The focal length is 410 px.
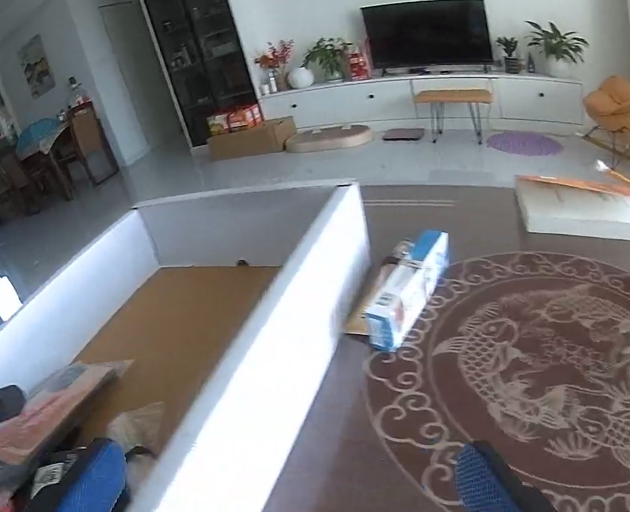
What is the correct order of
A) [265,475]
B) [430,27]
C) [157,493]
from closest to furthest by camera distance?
[157,493]
[265,475]
[430,27]

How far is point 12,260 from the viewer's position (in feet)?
9.216

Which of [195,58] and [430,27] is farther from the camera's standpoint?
[195,58]

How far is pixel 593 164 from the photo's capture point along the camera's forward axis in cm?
184.9

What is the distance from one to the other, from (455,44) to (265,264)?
273.0 cm

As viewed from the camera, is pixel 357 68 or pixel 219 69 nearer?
pixel 357 68

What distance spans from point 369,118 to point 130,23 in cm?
343.2

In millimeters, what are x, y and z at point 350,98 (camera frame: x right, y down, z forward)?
(267, -1171, 2825)

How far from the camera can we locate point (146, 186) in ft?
10.458

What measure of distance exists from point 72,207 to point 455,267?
13.120ft

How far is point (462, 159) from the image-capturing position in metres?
2.155

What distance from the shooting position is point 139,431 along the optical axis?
11.26 inches

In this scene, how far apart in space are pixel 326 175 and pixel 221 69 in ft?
5.370

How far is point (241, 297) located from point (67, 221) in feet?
11.234

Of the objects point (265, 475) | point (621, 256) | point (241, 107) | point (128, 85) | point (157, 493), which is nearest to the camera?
point (157, 493)

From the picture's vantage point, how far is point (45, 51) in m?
3.743

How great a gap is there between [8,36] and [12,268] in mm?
3766

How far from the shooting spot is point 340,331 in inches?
14.20

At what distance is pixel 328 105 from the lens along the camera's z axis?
2.911 meters

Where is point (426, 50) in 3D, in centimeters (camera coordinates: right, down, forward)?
(80.6, -150.6, 258.8)

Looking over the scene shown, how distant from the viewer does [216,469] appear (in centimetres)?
17.9

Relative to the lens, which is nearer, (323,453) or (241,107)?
(323,453)

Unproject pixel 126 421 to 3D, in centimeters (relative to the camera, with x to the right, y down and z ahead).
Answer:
(-15.9, 13.5, 29.4)
